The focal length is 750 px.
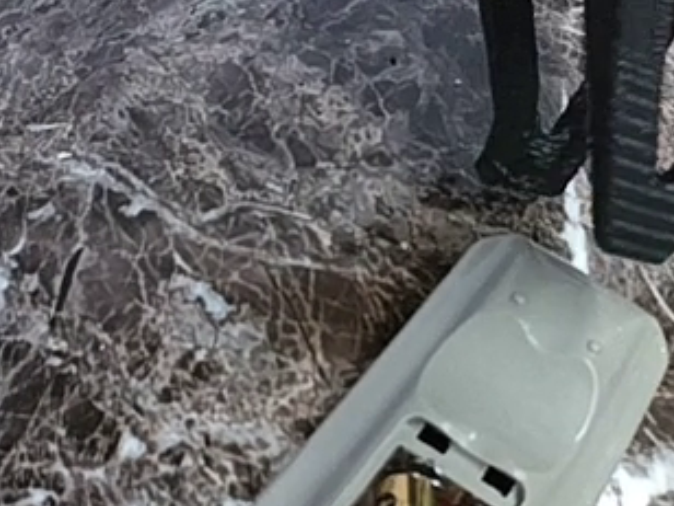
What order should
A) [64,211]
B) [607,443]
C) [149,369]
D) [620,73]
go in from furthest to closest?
[64,211] > [149,369] > [607,443] > [620,73]

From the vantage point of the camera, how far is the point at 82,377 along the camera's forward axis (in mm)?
146

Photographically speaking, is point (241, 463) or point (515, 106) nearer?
point (241, 463)

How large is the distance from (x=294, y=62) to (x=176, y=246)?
0.241ft

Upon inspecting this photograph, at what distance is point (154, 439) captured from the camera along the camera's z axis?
0.459ft

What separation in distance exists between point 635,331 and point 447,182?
0.214ft

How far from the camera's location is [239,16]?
0.226 meters

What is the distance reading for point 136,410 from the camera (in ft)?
0.471

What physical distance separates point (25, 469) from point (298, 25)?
0.500ft

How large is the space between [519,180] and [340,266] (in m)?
0.046

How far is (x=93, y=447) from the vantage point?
137 mm

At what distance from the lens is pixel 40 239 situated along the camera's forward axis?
6.57 inches

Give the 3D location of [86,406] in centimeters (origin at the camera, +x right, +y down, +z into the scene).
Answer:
(-5.0, 3.0, 14.3)

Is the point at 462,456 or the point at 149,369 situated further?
the point at 149,369

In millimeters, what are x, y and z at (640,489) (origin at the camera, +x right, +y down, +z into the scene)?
(62, 49, 140)

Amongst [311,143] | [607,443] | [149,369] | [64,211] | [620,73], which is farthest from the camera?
[311,143]

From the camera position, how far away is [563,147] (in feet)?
0.552

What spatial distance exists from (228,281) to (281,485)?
0.056 metres

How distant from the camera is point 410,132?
0.198 meters

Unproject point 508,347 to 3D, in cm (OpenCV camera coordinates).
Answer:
(3.1, 1.7, 13.5)

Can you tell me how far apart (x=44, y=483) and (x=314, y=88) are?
0.414 ft

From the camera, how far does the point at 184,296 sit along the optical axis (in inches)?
6.33

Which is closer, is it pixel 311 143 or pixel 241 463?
pixel 241 463
